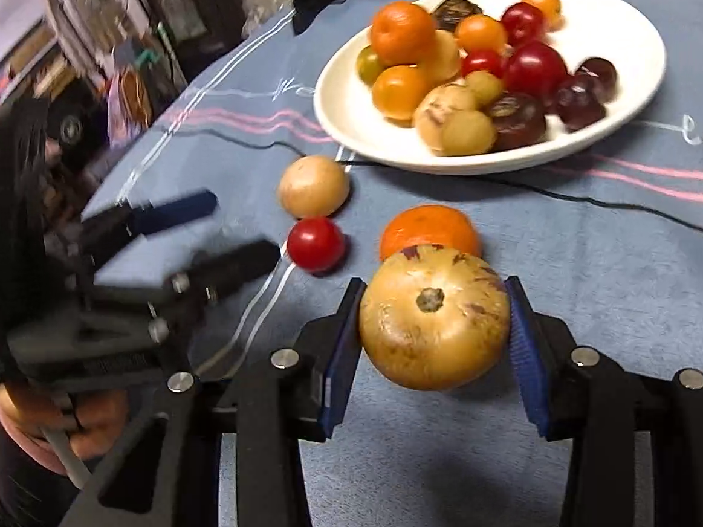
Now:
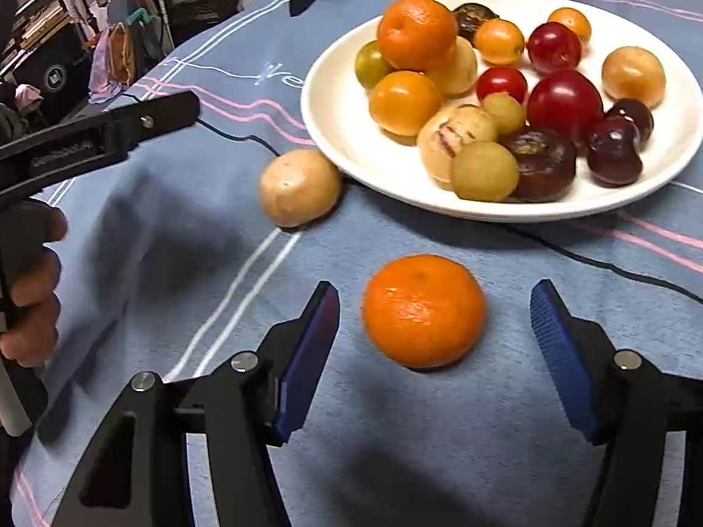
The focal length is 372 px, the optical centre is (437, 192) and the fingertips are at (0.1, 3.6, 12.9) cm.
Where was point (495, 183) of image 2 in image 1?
[474, 139]
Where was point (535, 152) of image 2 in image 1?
[510, 113]
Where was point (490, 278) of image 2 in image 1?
[485, 221]
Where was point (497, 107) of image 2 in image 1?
[476, 83]
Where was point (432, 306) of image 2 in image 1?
[431, 238]
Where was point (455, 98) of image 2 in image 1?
[444, 83]
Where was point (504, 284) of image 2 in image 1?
[497, 225]
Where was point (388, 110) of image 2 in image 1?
[387, 100]
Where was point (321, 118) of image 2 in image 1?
[333, 115]
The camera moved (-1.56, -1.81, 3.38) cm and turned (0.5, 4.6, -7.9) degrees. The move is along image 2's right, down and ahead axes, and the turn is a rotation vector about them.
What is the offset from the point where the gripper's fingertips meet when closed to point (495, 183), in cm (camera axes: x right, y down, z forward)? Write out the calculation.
In image 1: (474, 139)
Lens distortion: small
Corrected for the turn = (474, 139) rotated by (-0.5, -4.6, 7.9) degrees = (451, 146)
Disparity in x = 451 - 495 = -44 px
Pixels from centre = 451 - 437 = 14 px
Depth = (focal length * move right - pixels from centre * move ahead) / disparity = (372 * (-1.56) - 14 * 3.38) / (-44) = (-580.32 - 47.32) / (-44) = -627.64 / (-44) = 14.3 cm
Right of the camera = (x - centre x) * depth / focal length = (495 - 437) * 14.3 / 372 = 2.2 cm
Down from the camera = (y - centre y) * depth / focal length = (183 - 192) * 14.3 / 372 = -0.3 cm
Offset = (right, down, depth) - fingertips = (2.2, -0.3, 14.3) - (0.1, 3.6, 12.9) = (2.1, -3.9, 1.4) cm
Between the fingers? no
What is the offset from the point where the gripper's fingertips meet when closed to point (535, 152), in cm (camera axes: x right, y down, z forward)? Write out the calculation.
In image 1: (510, 113)
Lens distortion: small
Corrected for the turn = (510, 113) rotated by (-0.5, -4.6, 7.9) degrees = (489, 126)
Disparity in x = 489 - 535 = -46 px
Pixels from centre = 489 - 437 = 52 px
Depth = (focal length * move right - pixels from centre * move ahead) / disparity = (372 * (-1.56) - 52 * 3.38) / (-46) = (-580.32 - 175.76) / (-46) = -756.08 / (-46) = 16.4 cm
Right of the camera = (x - centre x) * depth / focal length = (535 - 437) * 16.4 / 372 = 4.3 cm
Down from the camera = (y - centre y) * depth / focal length = (152 - 192) * 16.4 / 372 = -1.8 cm
Offset = (right, down, depth) - fingertips = (4.3, -1.8, 16.4) - (0.1, 3.6, 12.9) = (4.2, -5.4, 3.5) cm
Between the fingers? no
